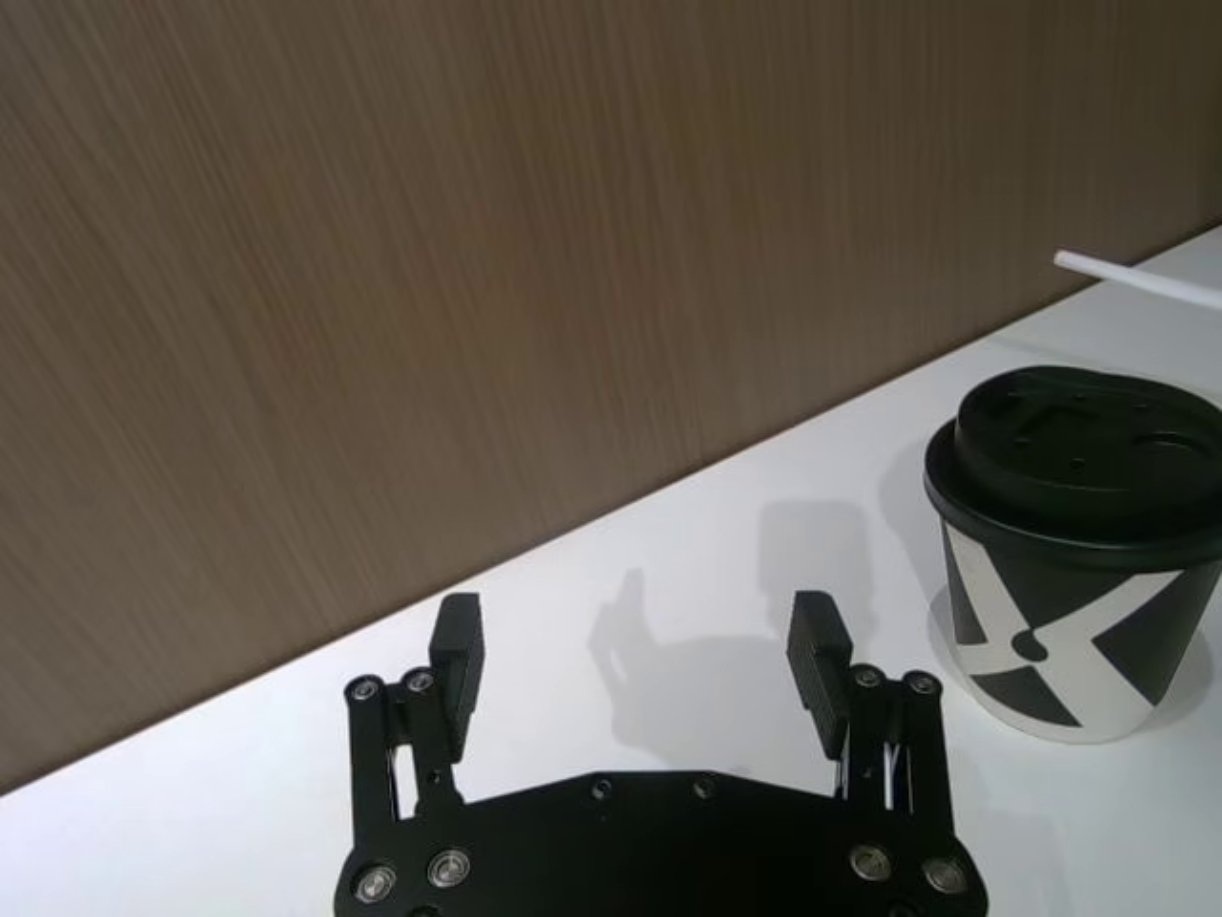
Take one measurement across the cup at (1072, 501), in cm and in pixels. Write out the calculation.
Physical span ≈ 12.5 cm
Opposite edges: (1072, 367), (1072, 742)
Span in pixels = 742 - 367 = 375 px
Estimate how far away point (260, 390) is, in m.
0.327
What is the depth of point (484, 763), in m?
0.299
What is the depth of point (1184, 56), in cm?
51.1
